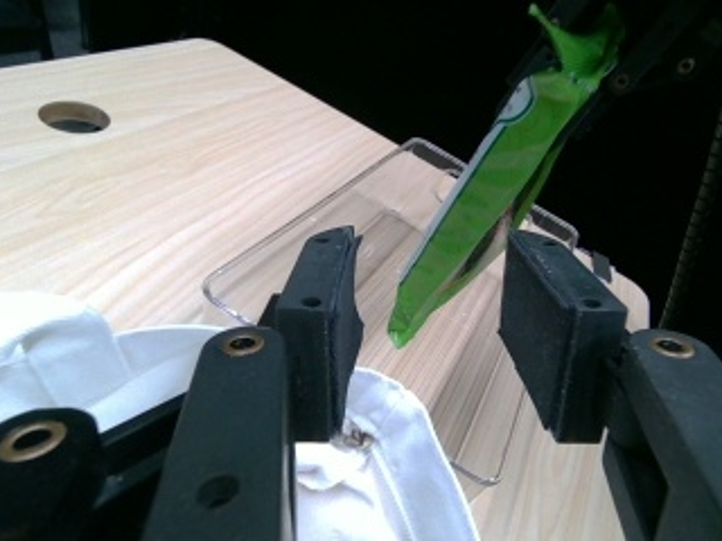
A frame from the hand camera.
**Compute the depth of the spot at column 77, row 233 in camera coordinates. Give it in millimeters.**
The spot at column 77, row 233 lies at roughly 324 mm from the camera.

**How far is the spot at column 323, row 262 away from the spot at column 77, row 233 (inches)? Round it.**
The distance separating the spot at column 323, row 262 and the spot at column 77, row 233 is roughly 11 in.

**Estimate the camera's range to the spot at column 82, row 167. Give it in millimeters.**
The camera is separated from the spot at column 82, row 167 by 369 mm.

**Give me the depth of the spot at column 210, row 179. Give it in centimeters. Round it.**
The estimated depth of the spot at column 210, row 179 from the camera is 41 cm.

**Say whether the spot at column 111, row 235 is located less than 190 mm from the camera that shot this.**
Nope.

